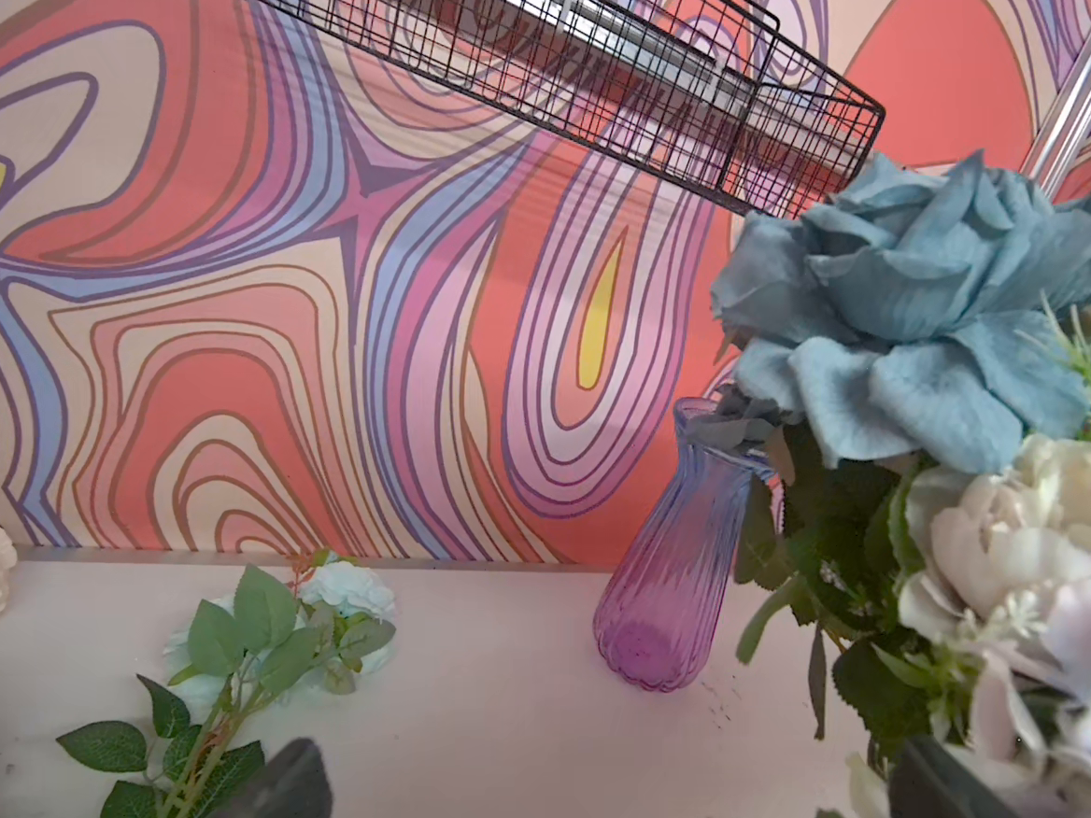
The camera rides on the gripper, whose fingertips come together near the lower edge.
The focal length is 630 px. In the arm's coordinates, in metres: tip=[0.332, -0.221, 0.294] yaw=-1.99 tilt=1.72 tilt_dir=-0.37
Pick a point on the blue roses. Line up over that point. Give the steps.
Blue roses: pixel (911, 306)
Going straight down, the gripper lands: below the picture
Gap right in the picture ≈ 0.041 m
Gap up in the picture ≈ 0.058 m
Picture right, in the arm's axes = (cos(yaw), sin(yaw)) = (cos(-1.99), sin(-1.99)) = (-0.407, -0.913)
Picture up, in the arm's axes = (-sin(yaw), cos(yaw)) = (0.913, -0.407)
Move = gap right × picture right + gap up × picture up = 0.041 × (-0.407, -0.913) + 0.058 × (0.913, -0.407) = (0.036, -0.061) m
Goal = tip + move = (0.332, -0.221) + (0.036, -0.061) = (0.368, -0.282) m
Length of the move = √(0.036² + (-0.061)²) = 0.071 m
Lined up to begin with (within 0.02 m)? 0.071 ≥ 0.02, so no
